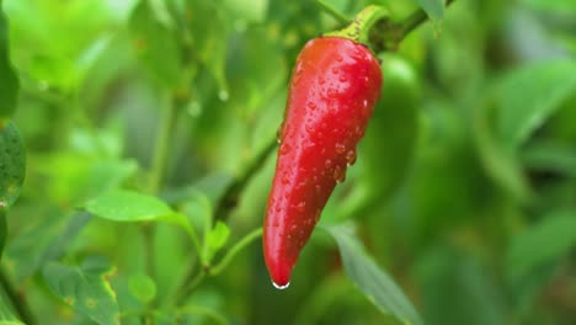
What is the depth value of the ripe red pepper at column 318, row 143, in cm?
41.5
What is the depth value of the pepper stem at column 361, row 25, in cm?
43.6
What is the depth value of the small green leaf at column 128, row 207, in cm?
45.1
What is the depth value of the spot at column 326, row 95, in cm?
41.8
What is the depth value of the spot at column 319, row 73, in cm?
42.0
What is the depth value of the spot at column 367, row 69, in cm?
42.3
